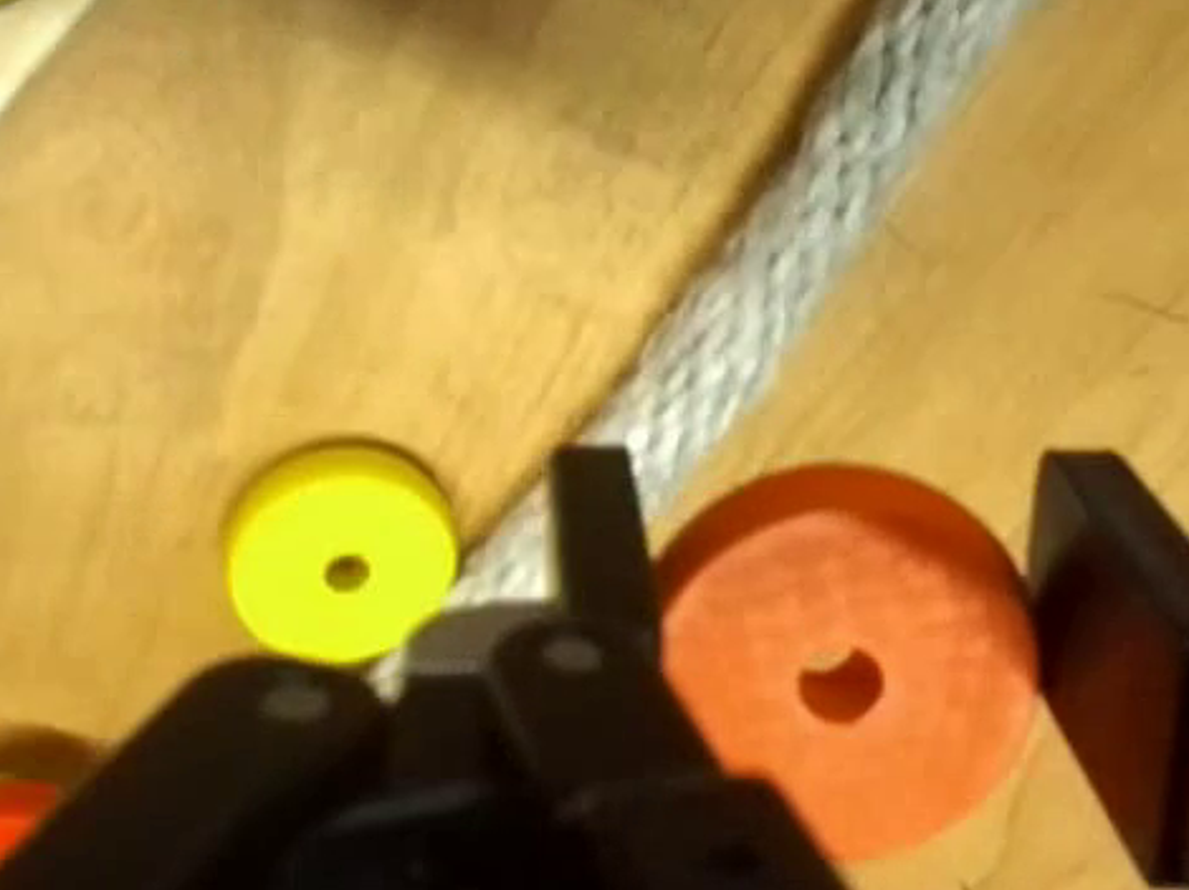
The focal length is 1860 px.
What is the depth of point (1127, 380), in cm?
31.9
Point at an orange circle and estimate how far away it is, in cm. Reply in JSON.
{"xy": [831, 582], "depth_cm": 16.5}
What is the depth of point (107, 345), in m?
0.279
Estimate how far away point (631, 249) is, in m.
0.288
